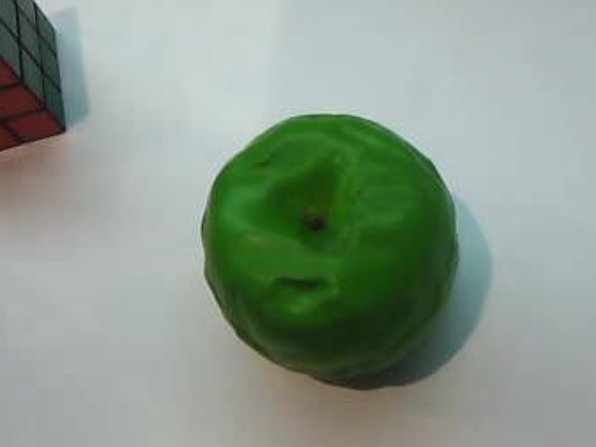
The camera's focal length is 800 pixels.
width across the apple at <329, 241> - 8 centimeters
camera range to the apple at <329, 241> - 22 centimeters
